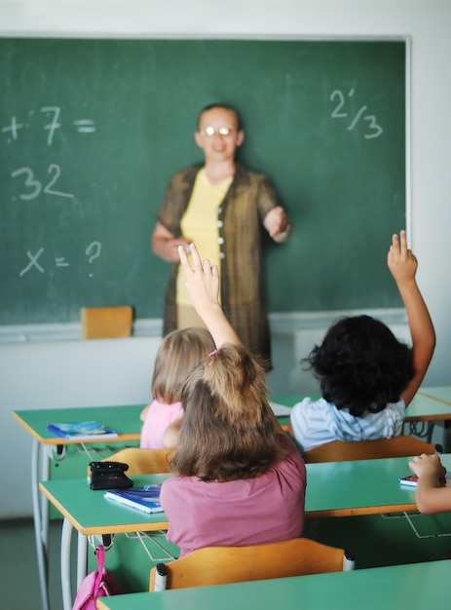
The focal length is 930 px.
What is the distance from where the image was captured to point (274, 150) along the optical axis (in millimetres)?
5293

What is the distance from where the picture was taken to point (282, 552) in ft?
6.79

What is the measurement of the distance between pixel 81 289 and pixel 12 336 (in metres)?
0.44

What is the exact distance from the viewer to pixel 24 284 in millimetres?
4961

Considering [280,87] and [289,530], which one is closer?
[289,530]

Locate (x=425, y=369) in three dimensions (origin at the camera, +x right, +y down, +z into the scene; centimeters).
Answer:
(75, 24, 348)

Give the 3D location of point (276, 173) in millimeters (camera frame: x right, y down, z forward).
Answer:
(289, -747, 5309)

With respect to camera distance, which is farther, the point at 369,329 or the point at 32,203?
the point at 32,203

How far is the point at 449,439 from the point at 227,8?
2624mm

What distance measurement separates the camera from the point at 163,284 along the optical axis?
518 cm

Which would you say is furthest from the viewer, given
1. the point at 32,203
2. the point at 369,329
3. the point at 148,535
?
the point at 32,203

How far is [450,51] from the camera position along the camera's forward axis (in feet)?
18.0

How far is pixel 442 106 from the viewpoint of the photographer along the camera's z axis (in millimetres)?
5512

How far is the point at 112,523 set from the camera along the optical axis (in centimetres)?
235

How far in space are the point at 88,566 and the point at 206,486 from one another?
0.80m

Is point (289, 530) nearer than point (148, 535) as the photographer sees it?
Yes

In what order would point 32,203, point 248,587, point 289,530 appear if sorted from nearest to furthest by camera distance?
point 248,587 < point 289,530 < point 32,203

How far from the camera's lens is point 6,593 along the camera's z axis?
4.02 m

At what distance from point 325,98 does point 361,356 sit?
248 cm

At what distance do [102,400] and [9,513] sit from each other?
2.62 ft

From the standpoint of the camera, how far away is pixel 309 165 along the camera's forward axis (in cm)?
536

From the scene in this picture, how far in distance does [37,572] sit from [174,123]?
246 centimetres

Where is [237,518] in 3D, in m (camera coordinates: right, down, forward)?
(0.03, 0.50, 2.16)
